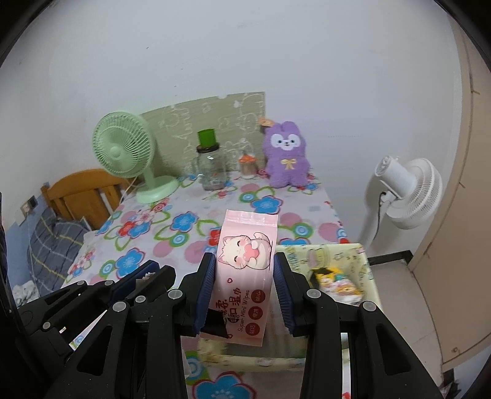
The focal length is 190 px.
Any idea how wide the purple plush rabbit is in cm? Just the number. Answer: 13.4
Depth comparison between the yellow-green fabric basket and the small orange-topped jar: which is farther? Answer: small orange-topped jar
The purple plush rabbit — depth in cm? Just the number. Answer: 52.7
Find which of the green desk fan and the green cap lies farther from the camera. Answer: green cap
